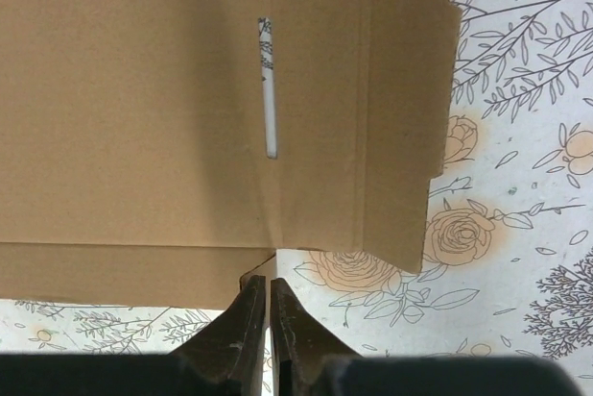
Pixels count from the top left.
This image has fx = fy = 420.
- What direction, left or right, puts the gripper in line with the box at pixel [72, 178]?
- Left, as far as I can tell.
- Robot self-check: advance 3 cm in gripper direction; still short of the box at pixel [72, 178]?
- yes
